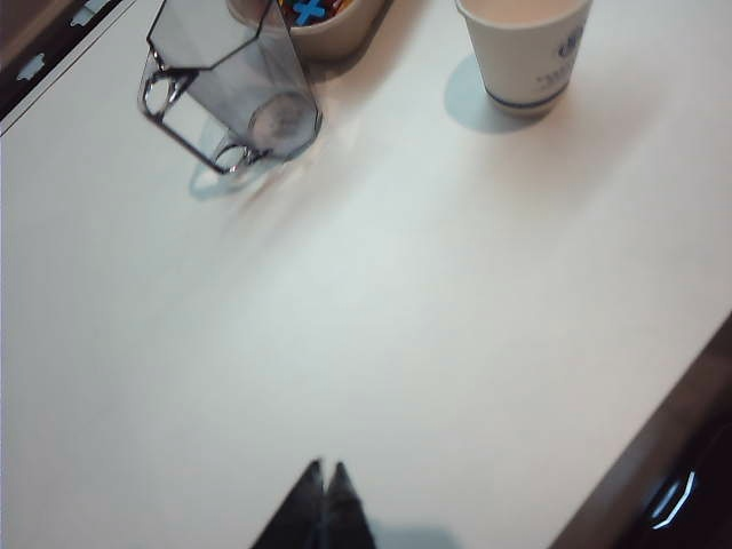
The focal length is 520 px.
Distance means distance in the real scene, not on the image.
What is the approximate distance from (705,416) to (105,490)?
0.340m

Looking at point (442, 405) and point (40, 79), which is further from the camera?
point (40, 79)

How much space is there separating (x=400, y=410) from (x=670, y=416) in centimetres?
13.6

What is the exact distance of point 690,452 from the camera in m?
0.250

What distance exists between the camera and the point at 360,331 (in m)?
0.315

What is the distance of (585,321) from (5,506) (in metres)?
0.381

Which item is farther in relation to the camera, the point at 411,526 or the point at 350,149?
the point at 350,149

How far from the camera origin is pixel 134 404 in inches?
13.31

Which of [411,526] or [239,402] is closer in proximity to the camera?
[411,526]

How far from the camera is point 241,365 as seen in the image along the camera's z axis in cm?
32.8

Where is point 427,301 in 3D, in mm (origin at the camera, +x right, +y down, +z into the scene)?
(31, 15, 311)

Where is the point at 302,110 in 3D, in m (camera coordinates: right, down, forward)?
(-0.049, -0.111, 0.348)

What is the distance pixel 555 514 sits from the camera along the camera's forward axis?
0.256m

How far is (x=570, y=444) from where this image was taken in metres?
0.265

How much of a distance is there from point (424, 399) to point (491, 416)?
0.121 feet

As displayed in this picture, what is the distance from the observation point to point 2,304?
1.305 feet

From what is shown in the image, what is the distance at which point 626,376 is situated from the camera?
26.8cm

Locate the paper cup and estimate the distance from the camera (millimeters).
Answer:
[528,47], 270 millimeters
